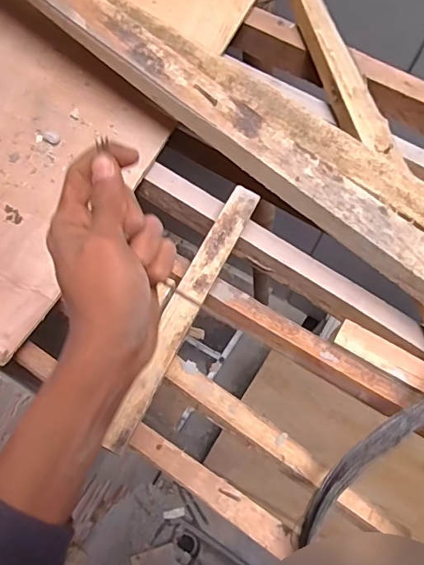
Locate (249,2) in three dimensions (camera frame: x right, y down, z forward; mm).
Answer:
(57, -452, 821)

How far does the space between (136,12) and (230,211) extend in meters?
0.318

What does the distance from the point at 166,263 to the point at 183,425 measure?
2190 millimetres

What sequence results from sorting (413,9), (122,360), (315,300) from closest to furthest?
1. (122,360)
2. (315,300)
3. (413,9)

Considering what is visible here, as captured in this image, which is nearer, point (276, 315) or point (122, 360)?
point (122, 360)

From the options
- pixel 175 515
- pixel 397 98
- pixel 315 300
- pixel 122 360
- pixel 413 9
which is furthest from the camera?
pixel 175 515

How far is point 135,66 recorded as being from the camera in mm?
624

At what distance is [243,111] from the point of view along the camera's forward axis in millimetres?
619

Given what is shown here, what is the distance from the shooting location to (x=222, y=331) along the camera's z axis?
8.148 feet

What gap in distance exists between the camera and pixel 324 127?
640 mm

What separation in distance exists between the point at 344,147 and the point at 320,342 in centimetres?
24.9

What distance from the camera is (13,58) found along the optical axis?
724 mm

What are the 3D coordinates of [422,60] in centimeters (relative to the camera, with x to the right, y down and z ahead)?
(49.2, -51.8, 120.9)

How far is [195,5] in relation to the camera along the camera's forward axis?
815mm

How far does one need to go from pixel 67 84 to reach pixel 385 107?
0.504 metres

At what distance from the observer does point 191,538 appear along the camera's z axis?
6.676ft

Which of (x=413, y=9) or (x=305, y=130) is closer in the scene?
(x=305, y=130)

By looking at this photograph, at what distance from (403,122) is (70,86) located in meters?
0.528

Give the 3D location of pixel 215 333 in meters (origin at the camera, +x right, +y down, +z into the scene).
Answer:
(0.013, 0.275, 2.498)

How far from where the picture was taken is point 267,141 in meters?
0.606

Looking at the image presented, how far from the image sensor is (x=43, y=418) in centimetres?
24.4

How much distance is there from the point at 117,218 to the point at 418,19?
3.824ft

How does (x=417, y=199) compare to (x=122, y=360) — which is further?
(x=417, y=199)
